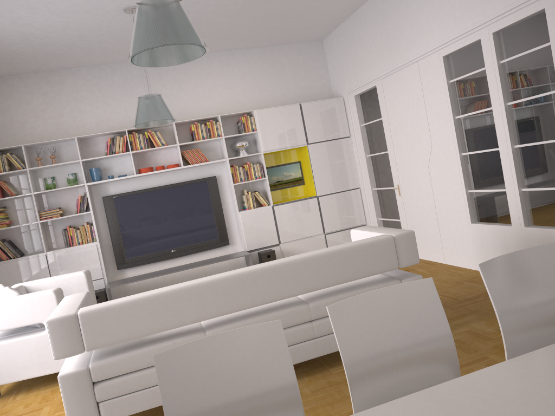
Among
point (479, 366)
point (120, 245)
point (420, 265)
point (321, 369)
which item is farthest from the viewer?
point (120, 245)

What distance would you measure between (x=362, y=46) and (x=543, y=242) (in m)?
3.69

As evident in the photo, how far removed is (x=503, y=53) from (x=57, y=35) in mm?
4763

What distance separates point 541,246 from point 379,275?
5.72ft

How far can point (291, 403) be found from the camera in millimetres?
1726

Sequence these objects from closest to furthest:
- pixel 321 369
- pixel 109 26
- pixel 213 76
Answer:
1. pixel 321 369
2. pixel 109 26
3. pixel 213 76

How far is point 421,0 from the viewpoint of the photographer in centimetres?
532

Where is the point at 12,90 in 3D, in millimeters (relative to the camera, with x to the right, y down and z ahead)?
(-3682, -1489, 6669)

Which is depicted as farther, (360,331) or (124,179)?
(124,179)

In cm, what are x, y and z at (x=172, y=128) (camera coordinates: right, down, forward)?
(-157, -104, 718)

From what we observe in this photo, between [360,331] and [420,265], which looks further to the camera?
[420,265]

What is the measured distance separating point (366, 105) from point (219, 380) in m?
6.43

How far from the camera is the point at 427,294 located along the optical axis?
196 cm

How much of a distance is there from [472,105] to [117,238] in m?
4.96

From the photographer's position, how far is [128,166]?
7006mm

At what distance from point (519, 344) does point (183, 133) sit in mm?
5967

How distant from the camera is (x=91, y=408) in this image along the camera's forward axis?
9.86 ft

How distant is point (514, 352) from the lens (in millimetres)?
1994

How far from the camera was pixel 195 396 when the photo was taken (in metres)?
1.67

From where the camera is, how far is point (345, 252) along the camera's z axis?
3486 millimetres

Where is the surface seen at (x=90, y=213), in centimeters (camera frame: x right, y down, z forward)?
(-267, 22, 686)

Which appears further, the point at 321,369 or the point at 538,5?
the point at 538,5

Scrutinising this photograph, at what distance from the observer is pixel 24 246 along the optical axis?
662 cm
